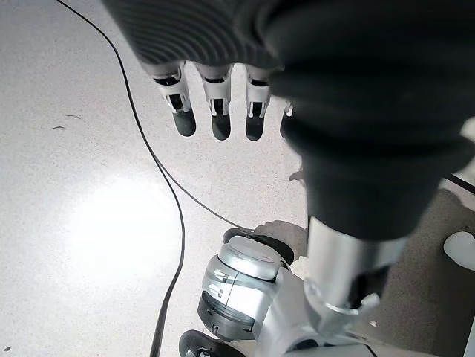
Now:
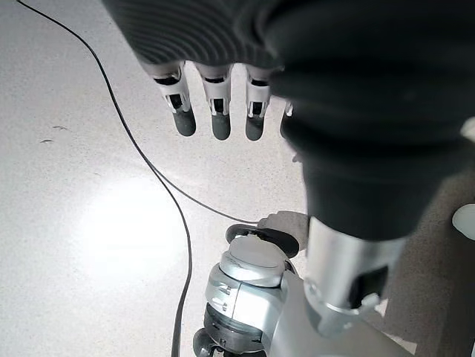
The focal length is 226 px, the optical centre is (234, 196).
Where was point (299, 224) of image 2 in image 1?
[295, 235]
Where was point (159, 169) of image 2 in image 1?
[166, 167]
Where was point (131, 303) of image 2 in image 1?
[121, 296]
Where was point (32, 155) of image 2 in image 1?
[42, 139]
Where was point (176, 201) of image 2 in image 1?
[177, 200]
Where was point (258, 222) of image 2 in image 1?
[255, 229]
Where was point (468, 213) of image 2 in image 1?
[459, 241]
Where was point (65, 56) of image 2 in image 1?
[88, 51]
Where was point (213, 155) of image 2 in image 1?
[219, 158]
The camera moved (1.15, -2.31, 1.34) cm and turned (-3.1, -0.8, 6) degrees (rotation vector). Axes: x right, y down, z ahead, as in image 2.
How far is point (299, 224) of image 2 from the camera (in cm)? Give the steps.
In image 1: (295, 235)
Lens distortion: small
Without the rotation = (295, 235) rotated by (3.1, 0.8, -6) degrees = (301, 216)
Disparity in y = 216 - 224 = -8 px, too small to triangulate
Depth ≈ 62.7 cm
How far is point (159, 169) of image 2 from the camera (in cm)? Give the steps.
In image 1: (166, 167)
Lens distortion: small
Without the rotation = (166, 167) rotated by (3.1, 0.8, -6) degrees = (166, 162)
Disparity in x = 166 - 159 = 7 px, too small to triangulate
Depth ≈ 63.0 cm
